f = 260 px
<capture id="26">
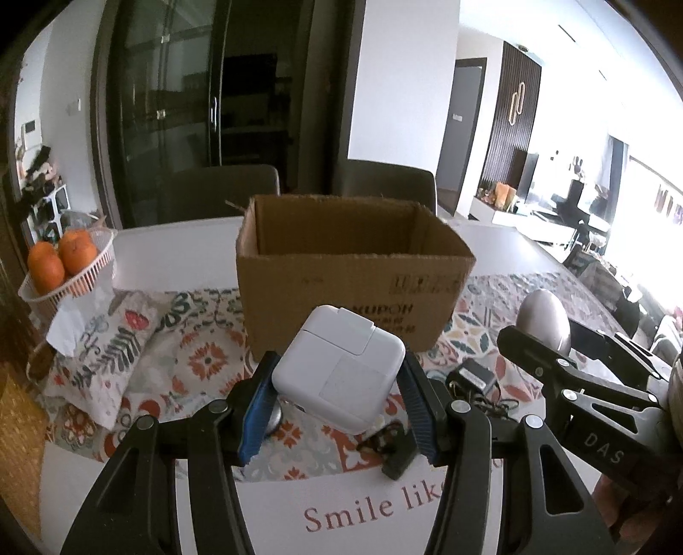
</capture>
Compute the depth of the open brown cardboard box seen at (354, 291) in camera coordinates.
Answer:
Depth: 23.9 centimeters.
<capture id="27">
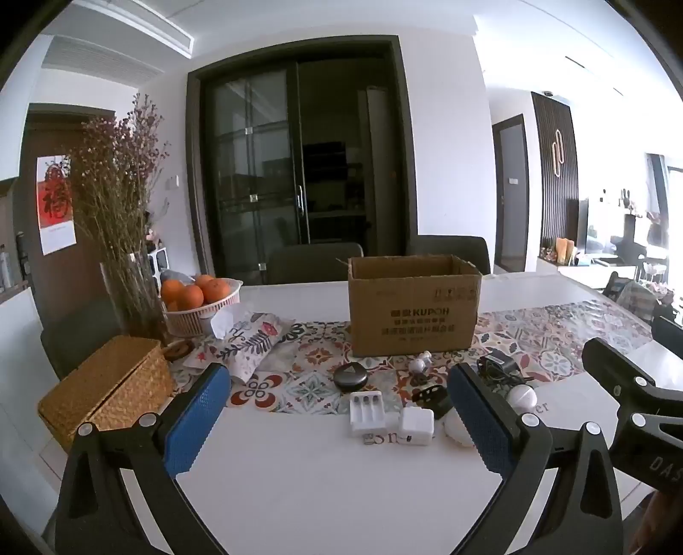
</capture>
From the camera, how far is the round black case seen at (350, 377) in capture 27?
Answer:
38.7 centimeters or so.
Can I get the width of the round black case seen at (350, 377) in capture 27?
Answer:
Just about 5.5 centimeters.
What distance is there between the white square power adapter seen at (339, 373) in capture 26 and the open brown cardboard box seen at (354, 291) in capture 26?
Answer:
About 14.9 centimeters.
